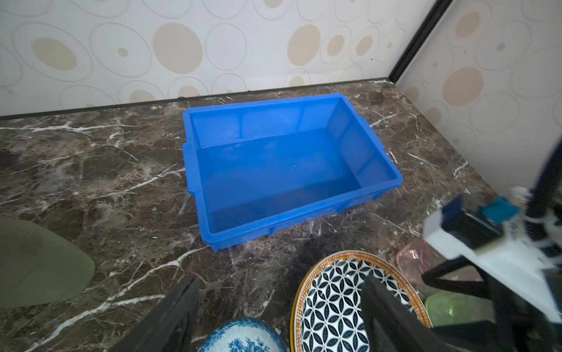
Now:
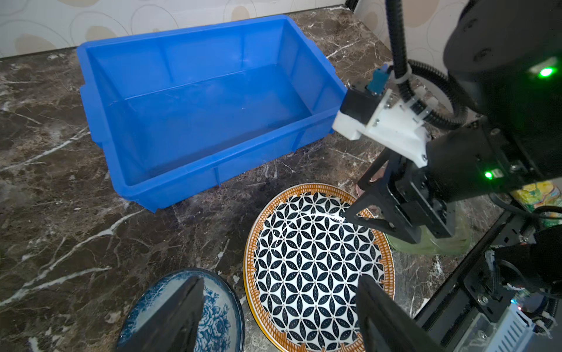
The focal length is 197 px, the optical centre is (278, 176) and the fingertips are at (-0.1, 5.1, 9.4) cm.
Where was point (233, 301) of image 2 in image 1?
out of view
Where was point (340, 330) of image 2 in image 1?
out of view
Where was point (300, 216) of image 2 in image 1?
[343, 280]
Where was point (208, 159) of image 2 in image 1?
[273, 218]
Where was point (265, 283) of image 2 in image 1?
[308, 344]
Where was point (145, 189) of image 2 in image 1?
[224, 238]
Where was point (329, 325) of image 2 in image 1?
out of view
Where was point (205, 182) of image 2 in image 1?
[261, 233]
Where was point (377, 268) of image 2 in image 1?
out of view
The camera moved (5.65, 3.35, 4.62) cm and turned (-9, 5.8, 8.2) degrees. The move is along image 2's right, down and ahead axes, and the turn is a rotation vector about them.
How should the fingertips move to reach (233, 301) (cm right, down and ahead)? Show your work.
Match in image 1: out of view, so can't triangulate
Depth: about 20.7 cm
Right of the camera: about -4.7 cm
Down from the camera: about 12.3 cm
From the fingertips = (right, down, depth) - fingertips = (-4.7, 12.3, 20.7) - (-0.1, 5.1, 9.4) = (-4.6, 7.2, 11.3) cm
Between the fingers? no
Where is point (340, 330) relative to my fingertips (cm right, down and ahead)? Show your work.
Match in image 1: out of view, so can't triangulate
Depth: about 25.1 cm
Right of the camera: about 8.0 cm
Down from the camera: about 18.3 cm
From the fingertips = (right, down, depth) - fingertips = (8.0, 18.3, 25.1) - (-0.1, 5.1, 9.4) = (8.1, 13.2, 15.7) cm
Between the fingers? no
